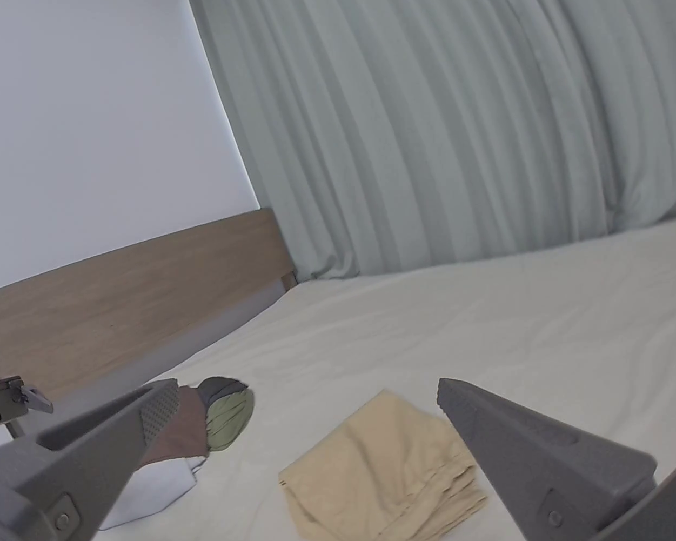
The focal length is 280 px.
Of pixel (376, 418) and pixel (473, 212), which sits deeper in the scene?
pixel (473, 212)

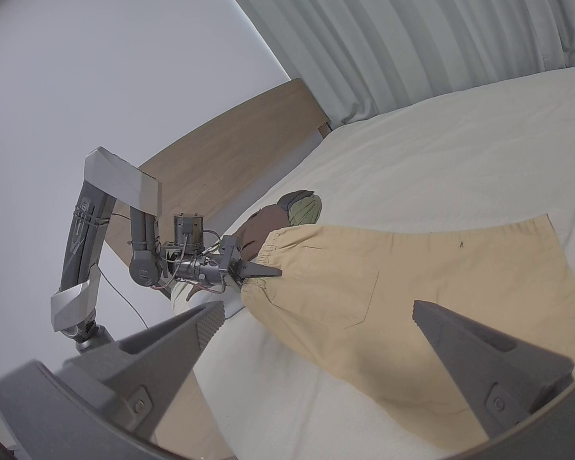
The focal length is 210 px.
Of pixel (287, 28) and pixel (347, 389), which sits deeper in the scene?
pixel (287, 28)

